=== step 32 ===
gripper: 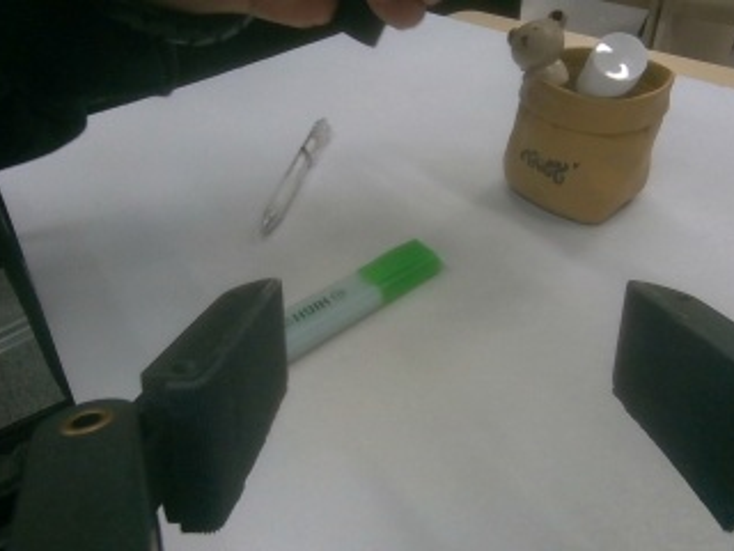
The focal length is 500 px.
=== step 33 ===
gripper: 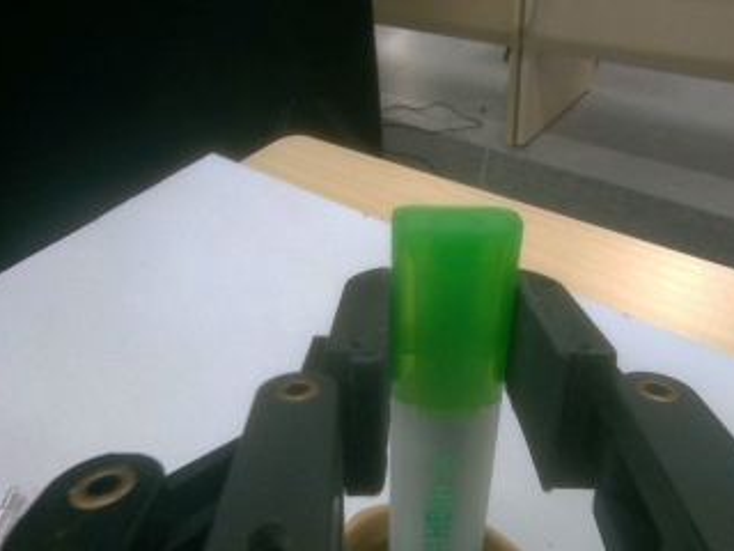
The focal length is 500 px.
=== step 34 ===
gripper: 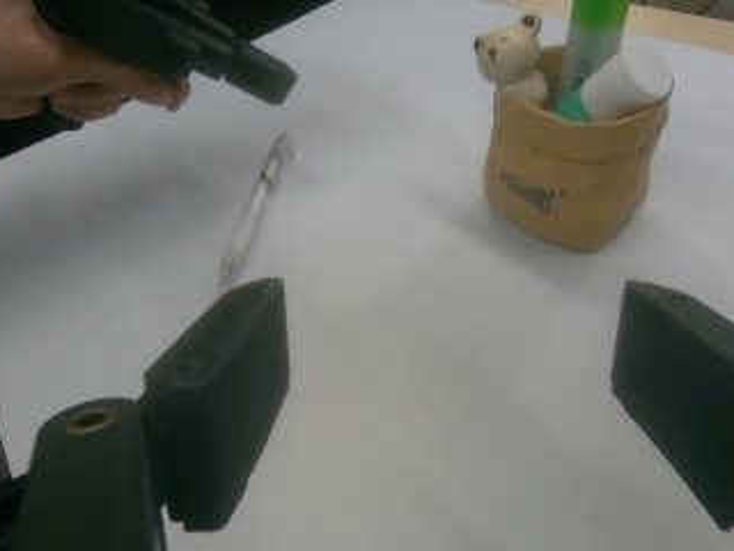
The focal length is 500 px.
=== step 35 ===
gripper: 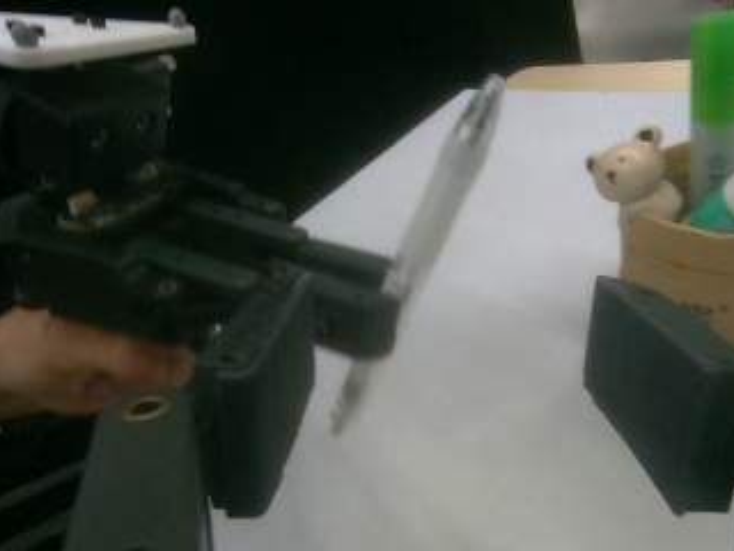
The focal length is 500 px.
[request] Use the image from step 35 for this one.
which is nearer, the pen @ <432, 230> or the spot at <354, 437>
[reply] the pen @ <432, 230>
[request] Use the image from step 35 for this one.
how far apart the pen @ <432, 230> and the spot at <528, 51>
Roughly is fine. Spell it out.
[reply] one hundred thirty-four centimetres
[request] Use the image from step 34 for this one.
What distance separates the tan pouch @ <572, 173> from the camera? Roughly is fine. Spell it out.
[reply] twenty-two centimetres
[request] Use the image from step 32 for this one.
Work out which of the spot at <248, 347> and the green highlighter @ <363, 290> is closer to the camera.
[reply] the spot at <248, 347>
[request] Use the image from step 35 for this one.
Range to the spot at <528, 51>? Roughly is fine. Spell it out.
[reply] one hundred twenty-eight centimetres
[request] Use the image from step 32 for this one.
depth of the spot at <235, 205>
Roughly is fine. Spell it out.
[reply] thirty-five centimetres
